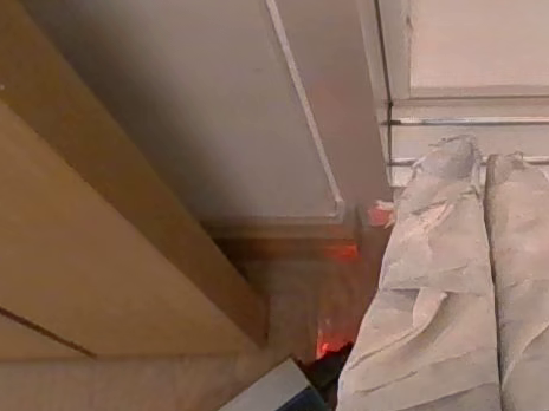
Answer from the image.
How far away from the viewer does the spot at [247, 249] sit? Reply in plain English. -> Looks like 711 millimeters.
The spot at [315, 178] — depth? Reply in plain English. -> Around 632 millimeters.
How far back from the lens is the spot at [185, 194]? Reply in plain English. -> Roughly 660 millimeters.
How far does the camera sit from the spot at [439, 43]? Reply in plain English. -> Looks like 690 millimeters.
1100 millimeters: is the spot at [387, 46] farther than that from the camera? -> No
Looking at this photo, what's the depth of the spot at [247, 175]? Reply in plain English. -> Estimated at 629 millimeters.
